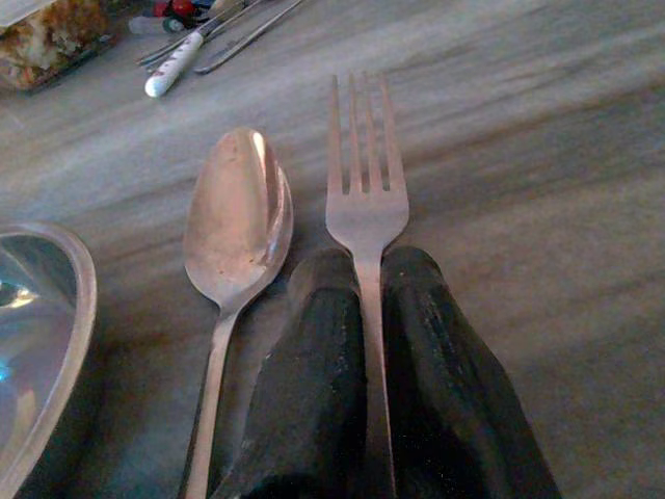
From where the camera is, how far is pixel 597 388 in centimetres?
8.4

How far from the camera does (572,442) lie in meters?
0.080

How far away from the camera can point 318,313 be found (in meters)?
0.070

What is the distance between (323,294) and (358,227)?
0.180ft

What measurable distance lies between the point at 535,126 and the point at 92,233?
0.574 ft

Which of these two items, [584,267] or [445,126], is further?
[445,126]

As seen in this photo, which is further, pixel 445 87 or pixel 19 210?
pixel 19 210

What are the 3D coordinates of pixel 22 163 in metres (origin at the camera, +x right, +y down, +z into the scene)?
(-0.192, -0.050, 0.261)

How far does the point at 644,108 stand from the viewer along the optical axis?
0.431 ft

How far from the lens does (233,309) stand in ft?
0.386

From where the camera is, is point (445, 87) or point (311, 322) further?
point (445, 87)

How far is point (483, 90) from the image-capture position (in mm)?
161

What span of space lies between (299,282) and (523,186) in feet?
0.254

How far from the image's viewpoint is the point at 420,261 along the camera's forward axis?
92 millimetres

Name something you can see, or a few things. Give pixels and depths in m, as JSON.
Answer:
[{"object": "fork", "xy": [366, 198], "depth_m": 0.135}, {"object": "spoon", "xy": [236, 224], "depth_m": 0.137}]

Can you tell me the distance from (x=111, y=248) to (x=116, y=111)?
0.147 meters

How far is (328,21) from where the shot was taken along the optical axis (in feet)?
0.864

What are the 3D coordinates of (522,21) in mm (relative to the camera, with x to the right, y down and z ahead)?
(86, -100, 190)
